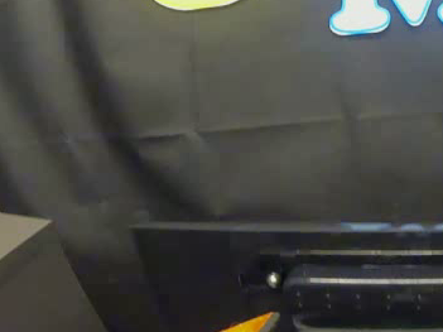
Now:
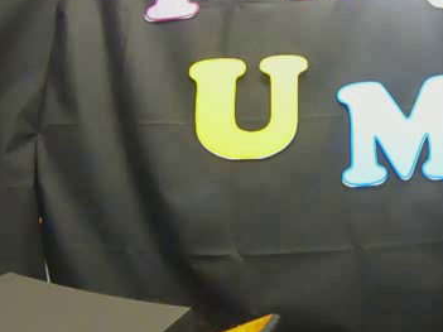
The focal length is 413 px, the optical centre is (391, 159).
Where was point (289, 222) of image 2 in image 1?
[258, 89]
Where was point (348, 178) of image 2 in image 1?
[338, 24]
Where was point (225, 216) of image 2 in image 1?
[178, 86]
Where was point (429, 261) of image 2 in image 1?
[442, 141]
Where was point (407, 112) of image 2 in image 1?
out of view
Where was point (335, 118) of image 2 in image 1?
out of view
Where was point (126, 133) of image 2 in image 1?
[66, 0]
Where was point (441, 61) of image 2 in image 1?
out of view
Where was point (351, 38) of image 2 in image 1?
out of view
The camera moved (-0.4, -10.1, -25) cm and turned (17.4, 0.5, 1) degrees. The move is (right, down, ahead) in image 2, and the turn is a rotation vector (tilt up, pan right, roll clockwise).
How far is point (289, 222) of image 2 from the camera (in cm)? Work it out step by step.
In image 1: (258, 89)
Lens distortion: too large to triangulate
Depth by eye ≈ 102.3 cm
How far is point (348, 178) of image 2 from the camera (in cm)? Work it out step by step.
In image 1: (338, 24)
Lens distortion: too large to triangulate
Depth by eye ≈ 104.9 cm
